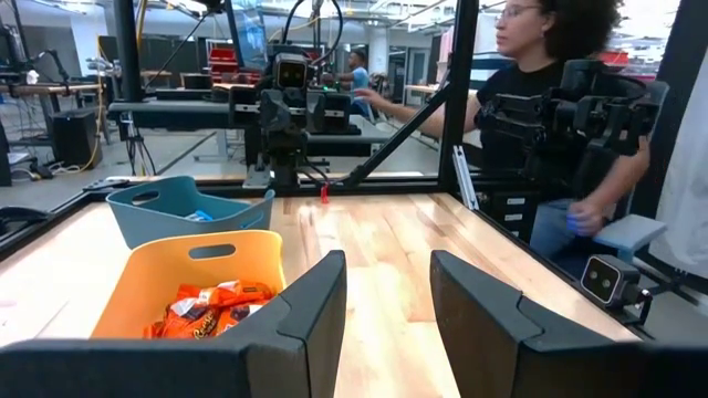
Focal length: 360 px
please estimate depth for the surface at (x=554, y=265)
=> Somewhere near 492 millimeters.
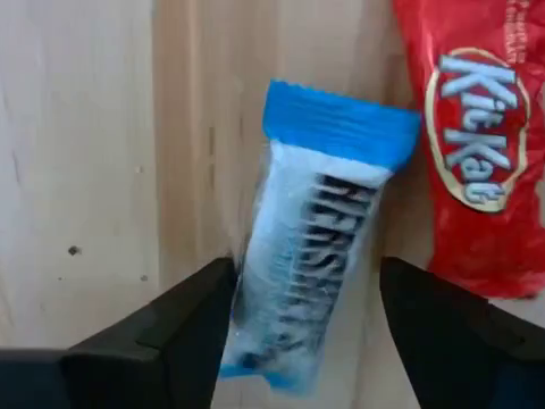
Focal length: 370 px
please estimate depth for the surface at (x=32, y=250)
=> Somewhere near 103 millimeters.
